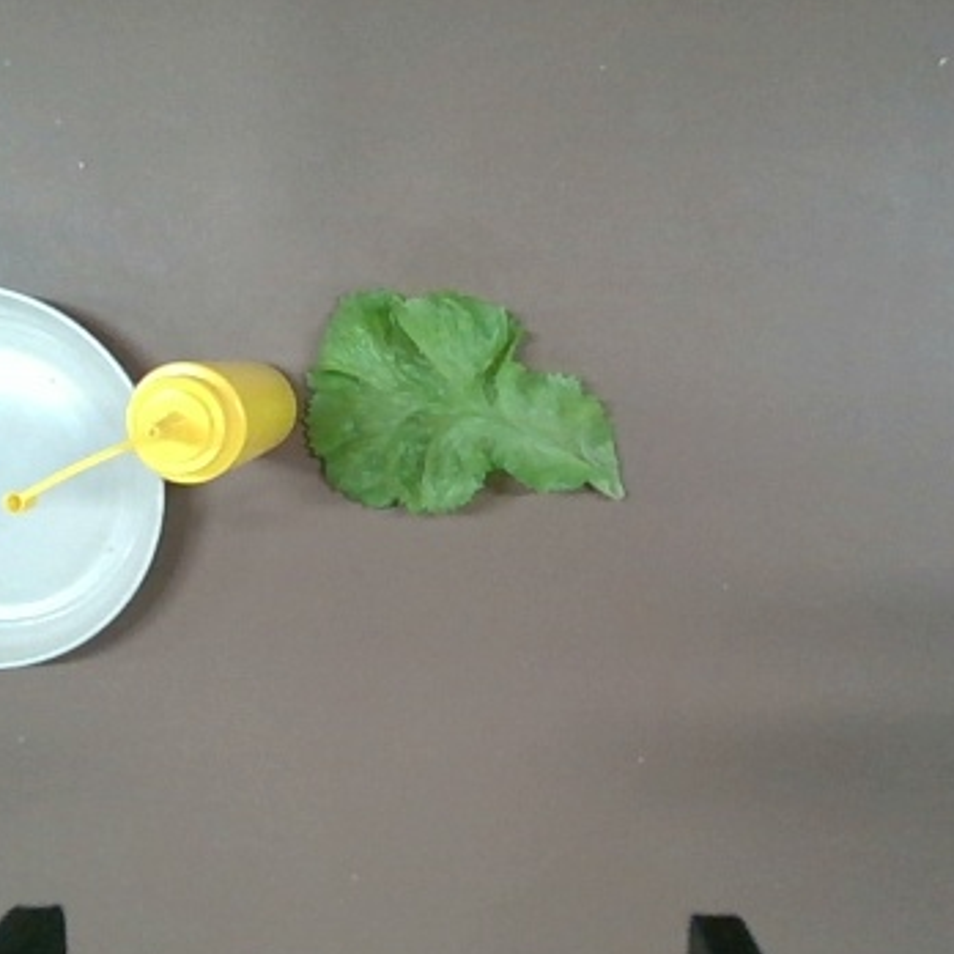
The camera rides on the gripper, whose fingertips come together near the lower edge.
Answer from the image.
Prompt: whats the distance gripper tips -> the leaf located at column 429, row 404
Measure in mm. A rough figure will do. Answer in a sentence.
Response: The leaf located at column 429, row 404 is located 402 mm from the end effector's fingertips.

